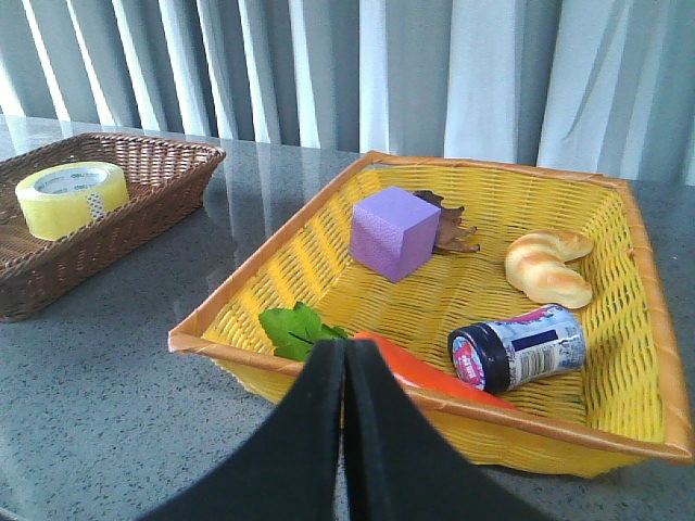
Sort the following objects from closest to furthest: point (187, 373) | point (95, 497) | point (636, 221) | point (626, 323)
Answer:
1. point (95, 497)
2. point (626, 323)
3. point (187, 373)
4. point (636, 221)

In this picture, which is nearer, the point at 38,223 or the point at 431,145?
the point at 38,223

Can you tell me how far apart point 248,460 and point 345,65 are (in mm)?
800

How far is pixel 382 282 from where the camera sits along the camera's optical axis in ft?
1.645

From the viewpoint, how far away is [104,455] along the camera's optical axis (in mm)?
347

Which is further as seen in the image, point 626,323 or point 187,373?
point 187,373

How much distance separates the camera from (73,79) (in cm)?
101.0

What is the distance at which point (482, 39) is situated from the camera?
0.693 m

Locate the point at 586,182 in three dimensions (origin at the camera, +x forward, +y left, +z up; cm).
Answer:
(55.7, -25.1, 6.7)

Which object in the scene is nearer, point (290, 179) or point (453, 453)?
point (453, 453)

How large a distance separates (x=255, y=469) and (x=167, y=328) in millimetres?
418

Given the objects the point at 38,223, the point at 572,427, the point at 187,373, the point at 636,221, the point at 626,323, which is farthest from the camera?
the point at 38,223

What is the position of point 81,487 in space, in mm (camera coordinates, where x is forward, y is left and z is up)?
(327, 159, -146)

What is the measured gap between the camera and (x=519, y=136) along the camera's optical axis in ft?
2.433

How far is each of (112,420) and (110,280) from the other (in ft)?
0.614

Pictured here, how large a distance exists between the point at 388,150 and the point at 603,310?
1.506ft

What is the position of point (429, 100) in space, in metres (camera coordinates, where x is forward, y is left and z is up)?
(0.781, -0.124, 0.215)

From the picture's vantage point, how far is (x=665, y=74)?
65.3 centimetres

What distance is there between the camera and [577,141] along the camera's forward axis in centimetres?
70.6

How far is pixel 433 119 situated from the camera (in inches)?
31.22

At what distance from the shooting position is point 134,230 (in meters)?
0.555

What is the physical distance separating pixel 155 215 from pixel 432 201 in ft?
0.977

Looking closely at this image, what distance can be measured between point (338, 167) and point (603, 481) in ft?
1.813
